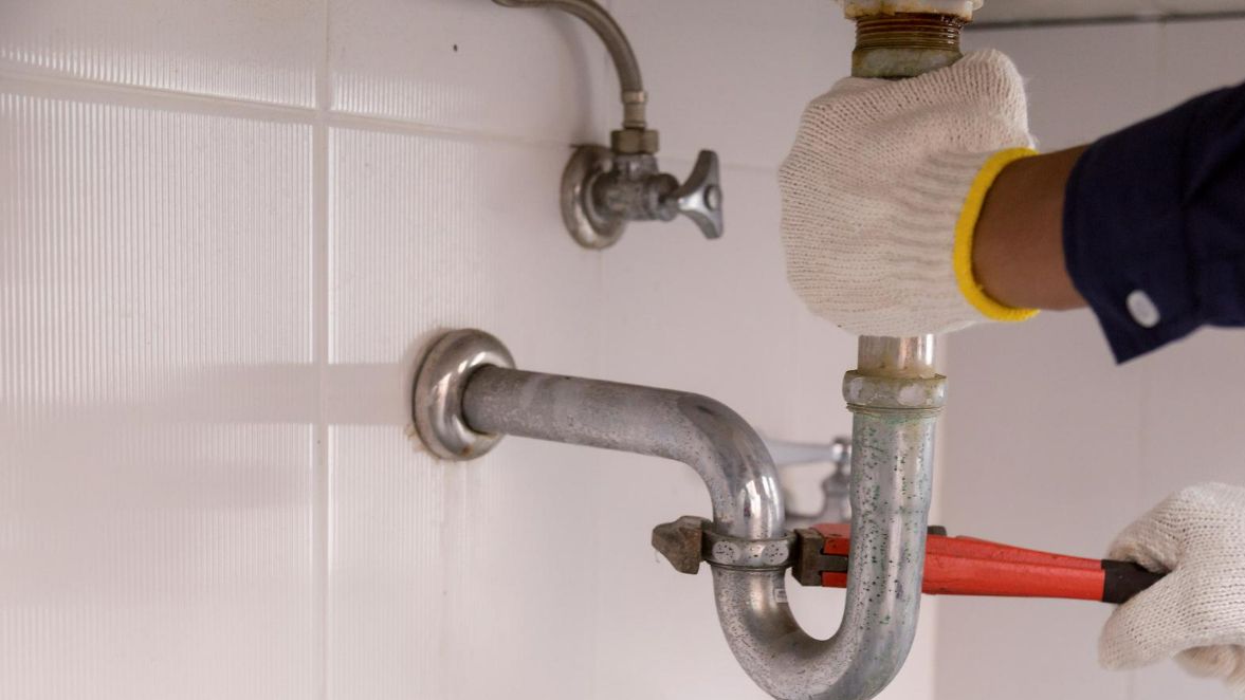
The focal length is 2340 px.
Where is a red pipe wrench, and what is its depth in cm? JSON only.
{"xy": [1046, 575], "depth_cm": 113.3}
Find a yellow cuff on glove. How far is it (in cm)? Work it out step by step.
Pixel: (970, 240)
Edge pixels: (981, 313), (989, 158)
Apparent size = sqrt((989 - 981)^2 + (313 - 158)^2) = 155 px
Actual size ≈ 6.0 cm
Depth = focal length * actual size / apparent size = 2340 * 6.0 / 155 = 90.6 cm
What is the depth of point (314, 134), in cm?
108.2
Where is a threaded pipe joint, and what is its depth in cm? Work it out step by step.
Pixel: (904, 43)
Edge pixels: (854, 50), (958, 37)
Apparent size = sqrt((958 - 854)^2 + (50 - 37)^2) = 105 px
Actual size ≈ 4.5 cm
Depth = focal length * actual size / apparent size = 2340 * 4.5 / 105 = 100.3 cm
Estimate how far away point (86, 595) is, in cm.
101.1
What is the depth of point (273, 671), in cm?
109.4
